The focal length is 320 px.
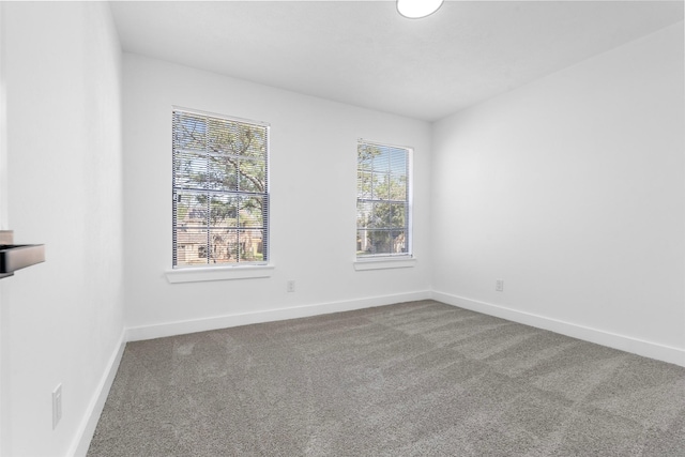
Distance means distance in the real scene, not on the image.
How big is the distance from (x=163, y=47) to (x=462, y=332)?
12.3 ft

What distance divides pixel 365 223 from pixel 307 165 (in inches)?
42.7

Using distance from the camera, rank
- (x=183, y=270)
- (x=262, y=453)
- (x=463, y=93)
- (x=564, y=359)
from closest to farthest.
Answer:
(x=262, y=453)
(x=564, y=359)
(x=183, y=270)
(x=463, y=93)

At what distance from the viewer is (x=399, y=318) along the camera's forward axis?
363 centimetres

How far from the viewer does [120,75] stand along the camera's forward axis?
8.88 feet

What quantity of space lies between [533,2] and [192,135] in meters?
3.00

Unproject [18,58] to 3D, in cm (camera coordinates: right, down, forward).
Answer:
(-94, -49, 94)

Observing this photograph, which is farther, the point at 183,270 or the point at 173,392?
the point at 183,270

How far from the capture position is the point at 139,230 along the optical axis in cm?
294

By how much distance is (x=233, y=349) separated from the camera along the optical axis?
8.86 ft

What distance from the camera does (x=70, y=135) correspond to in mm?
1343

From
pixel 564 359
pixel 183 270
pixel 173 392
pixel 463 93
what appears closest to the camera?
pixel 173 392

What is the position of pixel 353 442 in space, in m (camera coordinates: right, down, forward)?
(0.05, 1.02, 1.54)

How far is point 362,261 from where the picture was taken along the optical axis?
4098mm

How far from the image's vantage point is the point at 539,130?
10.9 ft

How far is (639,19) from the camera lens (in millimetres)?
2385

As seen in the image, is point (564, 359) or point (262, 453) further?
point (564, 359)

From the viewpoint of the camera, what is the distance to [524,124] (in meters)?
3.47

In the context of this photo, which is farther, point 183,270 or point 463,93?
point 463,93

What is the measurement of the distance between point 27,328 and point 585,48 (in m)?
3.96

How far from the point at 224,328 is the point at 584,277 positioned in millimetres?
3463

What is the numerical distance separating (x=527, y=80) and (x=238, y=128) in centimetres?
305

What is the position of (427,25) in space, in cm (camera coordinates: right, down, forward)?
(64, -154, 246)
